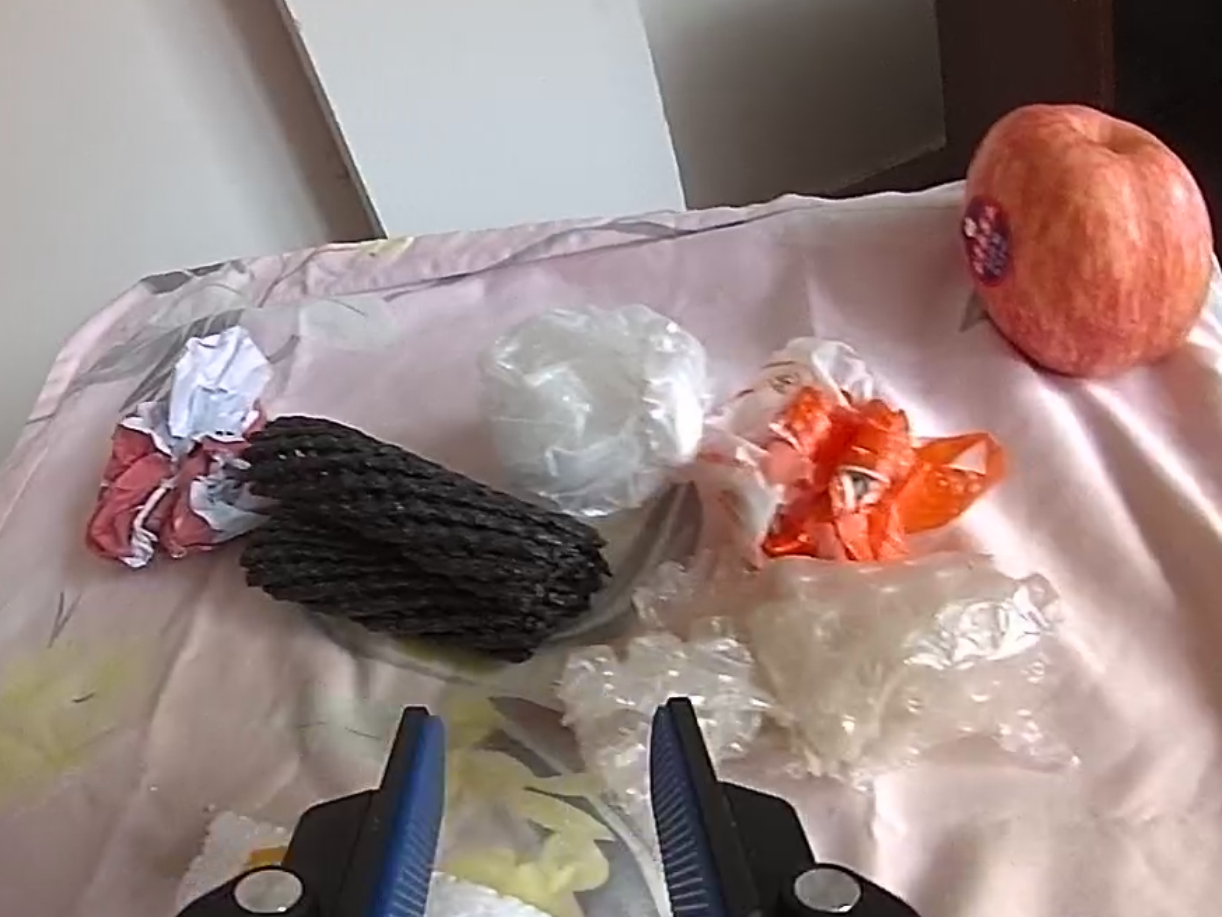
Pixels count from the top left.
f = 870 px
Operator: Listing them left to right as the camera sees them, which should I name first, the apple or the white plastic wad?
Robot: the white plastic wad
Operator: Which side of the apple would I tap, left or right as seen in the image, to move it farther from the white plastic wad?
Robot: left
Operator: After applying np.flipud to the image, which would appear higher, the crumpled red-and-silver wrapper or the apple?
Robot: the crumpled red-and-silver wrapper
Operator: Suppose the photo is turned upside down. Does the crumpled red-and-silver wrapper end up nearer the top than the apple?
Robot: yes
